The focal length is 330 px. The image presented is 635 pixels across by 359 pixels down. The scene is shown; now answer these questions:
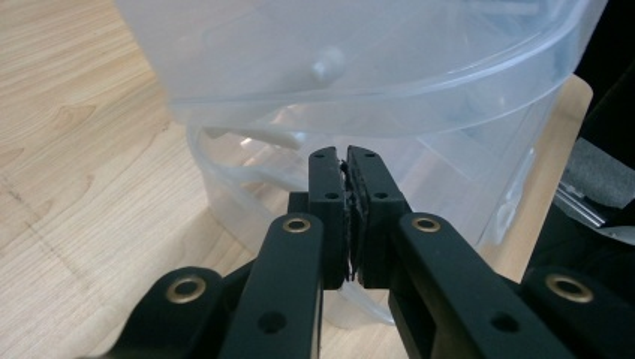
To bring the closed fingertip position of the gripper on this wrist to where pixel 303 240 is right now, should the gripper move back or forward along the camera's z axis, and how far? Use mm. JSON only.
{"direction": "back", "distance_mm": 40}

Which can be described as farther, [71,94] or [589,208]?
[589,208]

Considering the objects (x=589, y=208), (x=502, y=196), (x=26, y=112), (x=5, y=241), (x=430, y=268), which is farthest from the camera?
(x=589, y=208)

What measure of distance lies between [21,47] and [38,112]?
0.09 m

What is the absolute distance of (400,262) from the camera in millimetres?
79

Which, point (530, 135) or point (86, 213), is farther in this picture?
point (530, 135)

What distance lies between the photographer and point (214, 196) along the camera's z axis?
26.8 centimetres

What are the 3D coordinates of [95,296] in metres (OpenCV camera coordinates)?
(-0.161, 0.085, 0.233)

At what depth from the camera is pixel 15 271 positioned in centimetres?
23.0

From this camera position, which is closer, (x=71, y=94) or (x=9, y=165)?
(x=9, y=165)

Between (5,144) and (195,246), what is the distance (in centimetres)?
18.3

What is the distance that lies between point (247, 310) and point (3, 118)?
357mm

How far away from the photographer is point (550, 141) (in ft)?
1.38

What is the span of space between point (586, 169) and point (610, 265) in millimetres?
1260

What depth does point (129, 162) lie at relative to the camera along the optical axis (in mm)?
287

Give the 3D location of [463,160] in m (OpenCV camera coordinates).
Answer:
(0.170, -0.022, 0.378)

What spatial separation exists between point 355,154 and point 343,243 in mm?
41

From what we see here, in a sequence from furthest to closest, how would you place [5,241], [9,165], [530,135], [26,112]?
[530,135], [26,112], [9,165], [5,241]

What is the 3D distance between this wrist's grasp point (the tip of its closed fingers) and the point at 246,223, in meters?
0.17

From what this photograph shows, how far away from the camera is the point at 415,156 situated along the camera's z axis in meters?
0.37

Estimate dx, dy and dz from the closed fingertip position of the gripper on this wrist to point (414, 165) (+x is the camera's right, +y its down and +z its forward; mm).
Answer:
(97, -18, 248)

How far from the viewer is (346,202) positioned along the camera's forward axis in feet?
0.31

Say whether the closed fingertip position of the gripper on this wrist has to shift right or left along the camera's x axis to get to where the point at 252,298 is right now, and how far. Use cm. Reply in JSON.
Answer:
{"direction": "left", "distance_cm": 2.1}

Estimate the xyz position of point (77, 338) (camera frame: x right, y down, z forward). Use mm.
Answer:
(-164, 108, 219)

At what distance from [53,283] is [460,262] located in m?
0.28

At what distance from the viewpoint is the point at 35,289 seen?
0.747ft

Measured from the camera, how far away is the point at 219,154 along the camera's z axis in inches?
12.20
